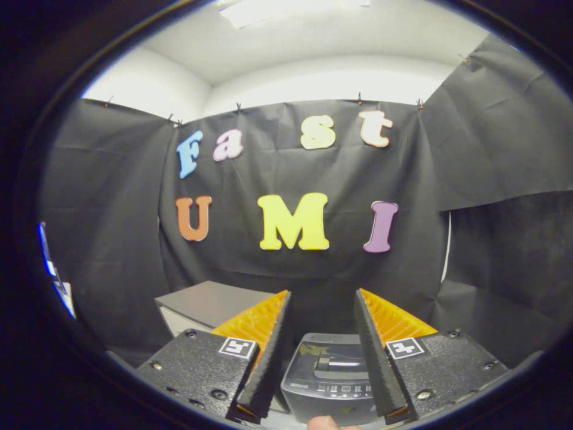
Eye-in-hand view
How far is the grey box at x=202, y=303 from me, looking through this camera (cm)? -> 49.2 cm
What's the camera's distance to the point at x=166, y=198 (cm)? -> 112.0 cm
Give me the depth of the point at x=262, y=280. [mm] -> 982 mm
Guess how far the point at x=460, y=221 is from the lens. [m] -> 0.543 m
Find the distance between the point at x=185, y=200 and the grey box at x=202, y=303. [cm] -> 81.7 cm
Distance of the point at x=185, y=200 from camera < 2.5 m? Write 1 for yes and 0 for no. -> 1
